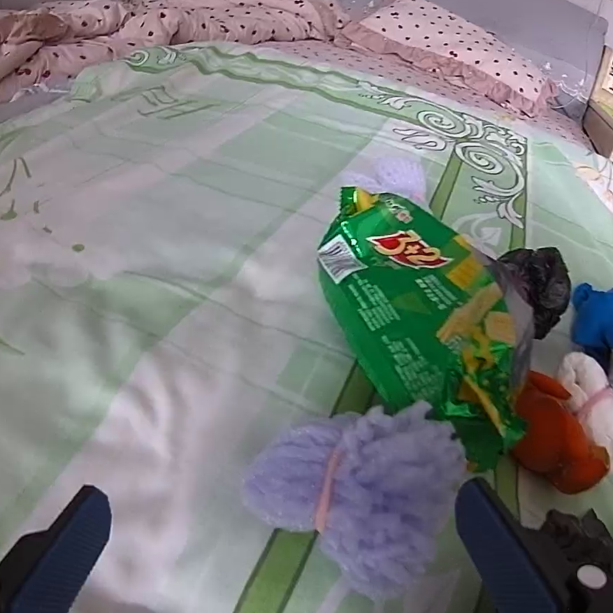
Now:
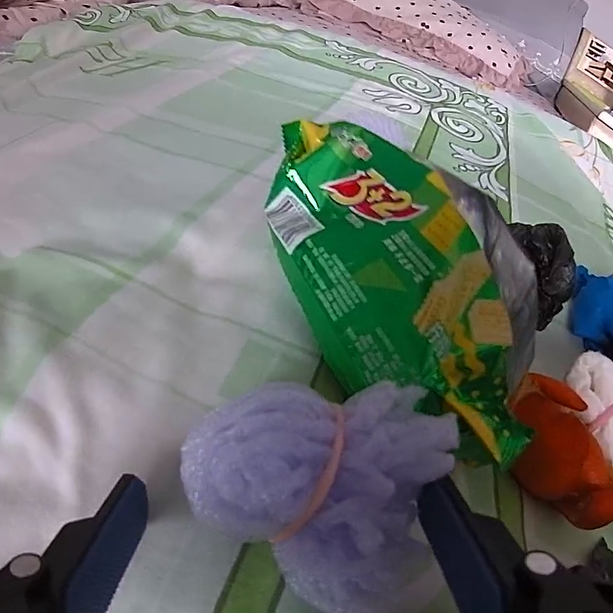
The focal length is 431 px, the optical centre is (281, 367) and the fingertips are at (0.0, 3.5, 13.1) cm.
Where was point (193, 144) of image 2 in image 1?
[247, 186]
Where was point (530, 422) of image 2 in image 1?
[526, 416]
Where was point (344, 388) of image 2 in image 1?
[373, 384]
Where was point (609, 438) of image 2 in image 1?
[592, 423]
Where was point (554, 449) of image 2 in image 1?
[545, 433]
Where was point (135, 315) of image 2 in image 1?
[210, 326]
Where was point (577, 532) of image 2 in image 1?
[565, 497]
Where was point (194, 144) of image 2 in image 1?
[248, 186]
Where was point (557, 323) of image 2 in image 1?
[557, 334]
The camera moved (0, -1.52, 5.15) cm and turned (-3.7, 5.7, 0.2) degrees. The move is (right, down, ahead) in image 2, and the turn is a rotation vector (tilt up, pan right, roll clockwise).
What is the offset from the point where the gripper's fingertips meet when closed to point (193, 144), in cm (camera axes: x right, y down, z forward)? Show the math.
In image 1: (247, 186)
Lens distortion: too large to triangulate
Depth ~ 27.8 cm
Right of the camera ~ -6.3 cm
Down from the camera ~ -16.2 cm
From the fingertips = (right, down, depth) - fingertips = (-6.3, -16.2, 27.8) - (0.0, 3.5, 13.1) = (-6.3, -19.7, 14.7) cm
If I closed now, would that point be between the fingertips? no
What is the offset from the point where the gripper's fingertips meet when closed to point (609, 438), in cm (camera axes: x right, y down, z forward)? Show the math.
In image 1: (592, 423)
Lens distortion: too large to triangulate
Depth ~ 14.8 cm
Right of the camera ~ 14.6 cm
Down from the camera ~ 3.1 cm
From the fingertips = (right, down, depth) - fingertips = (14.6, 3.1, 14.8) - (0.0, 3.5, 13.1) = (14.6, -0.4, 1.7) cm
If I closed now, would that point be between the fingertips? no
